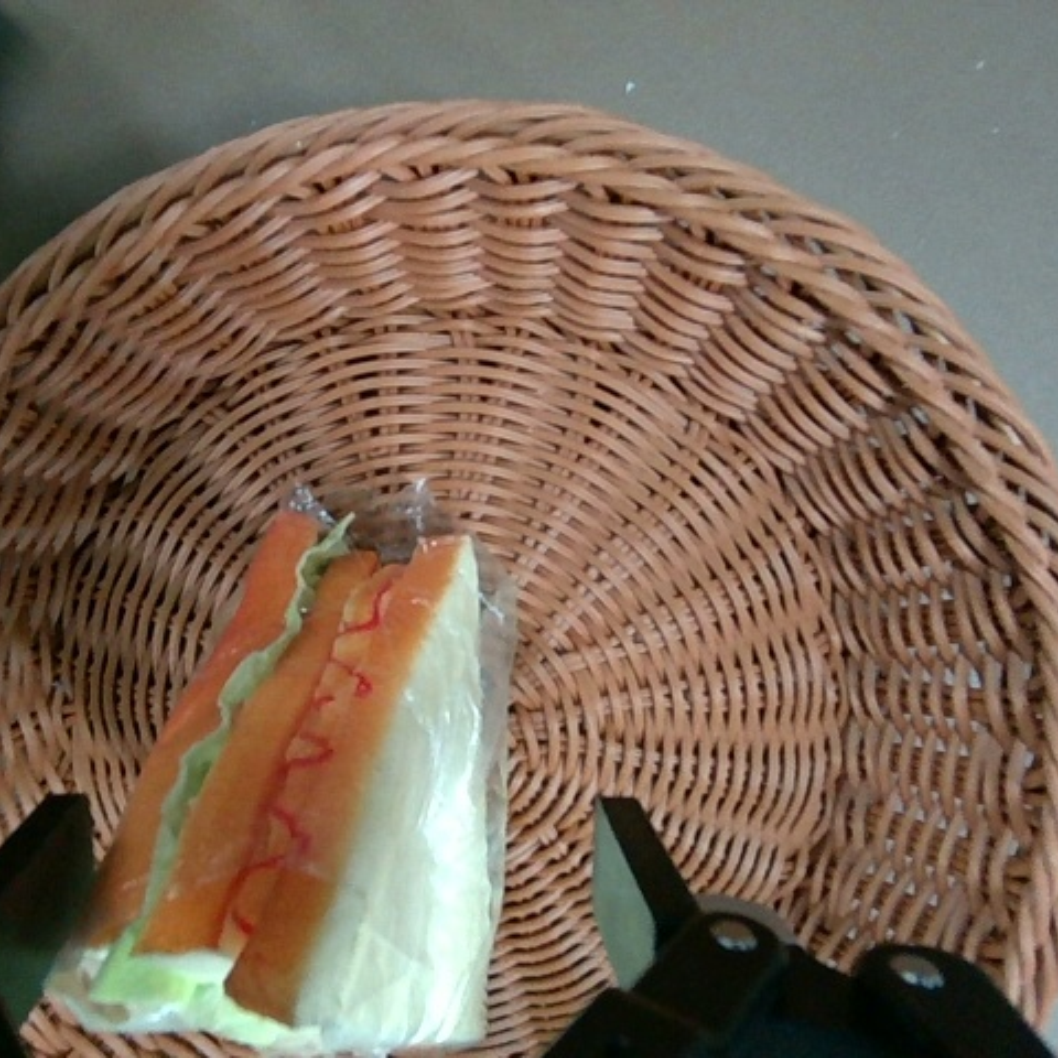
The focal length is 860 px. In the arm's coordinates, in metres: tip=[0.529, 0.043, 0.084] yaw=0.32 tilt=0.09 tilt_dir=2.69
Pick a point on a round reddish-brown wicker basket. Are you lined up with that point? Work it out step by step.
Round reddish-brown wicker basket: at (776, 516)
Where the gripper would land: (350, 814)
Offset right in the picture ≈ 0.103 m
Offset up in the picture ≈ 0.051 m
Picture right, in the arm's axes = (cos(yaw), sin(yaw)) = (cos(0.32), sin(0.32)) = (0.949, 0.315)
Picture up, in the arm's axes = (-sin(yaw), cos(yaw)) = (-0.315, 0.949)
Move = offset right × picture right + offset up × picture up = 0.103 × (0.949, 0.315) + 0.051 × (-0.315, 0.949) = (0.082, 0.081) m
Target = tip + move = (0.529, 0.043) + (0.082, 0.081) = (0.611, 0.124) m
Distance to move = √(0.082² + 0.081²) = 0.115 m
Lined up (within 0.02 m)? 0.115 ≥ 0.02, so no
